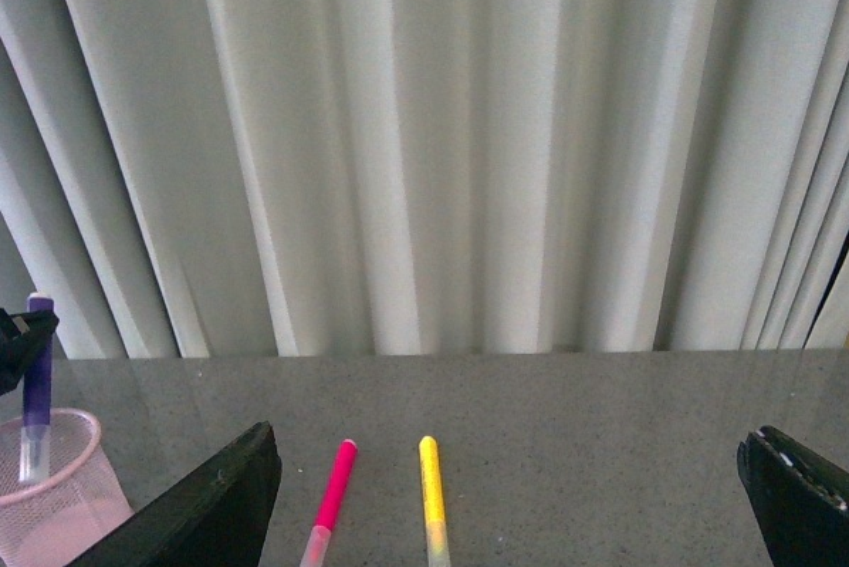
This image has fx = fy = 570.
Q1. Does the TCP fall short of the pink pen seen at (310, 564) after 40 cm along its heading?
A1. No

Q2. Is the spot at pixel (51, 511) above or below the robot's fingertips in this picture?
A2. Below

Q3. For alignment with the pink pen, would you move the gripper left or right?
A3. Left

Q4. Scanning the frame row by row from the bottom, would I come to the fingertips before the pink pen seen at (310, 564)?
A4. No

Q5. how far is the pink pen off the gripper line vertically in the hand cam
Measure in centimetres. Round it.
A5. 29 cm down

